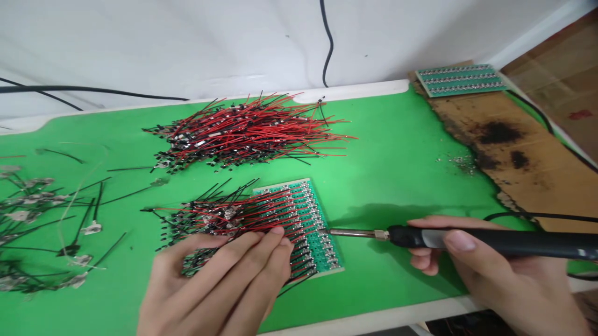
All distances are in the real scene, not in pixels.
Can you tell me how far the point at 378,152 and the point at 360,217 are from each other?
0.383 ft

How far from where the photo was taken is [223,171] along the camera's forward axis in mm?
189

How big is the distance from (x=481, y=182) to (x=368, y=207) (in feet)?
0.510

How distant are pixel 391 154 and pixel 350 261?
6.94 inches

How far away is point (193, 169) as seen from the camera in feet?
0.626

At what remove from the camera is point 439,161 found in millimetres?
199

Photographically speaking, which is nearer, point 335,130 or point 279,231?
point 279,231

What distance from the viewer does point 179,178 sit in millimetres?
188

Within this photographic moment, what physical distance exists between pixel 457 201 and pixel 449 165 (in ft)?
0.202

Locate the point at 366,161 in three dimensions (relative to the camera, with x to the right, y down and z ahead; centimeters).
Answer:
(9.2, -1.4, 19.9)

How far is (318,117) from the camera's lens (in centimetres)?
22.4

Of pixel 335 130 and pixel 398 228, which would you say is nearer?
pixel 398 228

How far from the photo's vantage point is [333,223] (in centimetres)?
17.3

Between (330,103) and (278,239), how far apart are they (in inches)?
9.94

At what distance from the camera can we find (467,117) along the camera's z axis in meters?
0.218

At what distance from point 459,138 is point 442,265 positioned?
0.209 meters

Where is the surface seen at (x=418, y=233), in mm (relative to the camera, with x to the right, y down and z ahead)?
(99, 70, 122)

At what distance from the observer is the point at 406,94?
240 millimetres

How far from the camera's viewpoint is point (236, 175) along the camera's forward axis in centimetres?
19.0

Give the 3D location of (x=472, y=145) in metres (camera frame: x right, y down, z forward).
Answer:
(0.239, -0.042, 0.203)
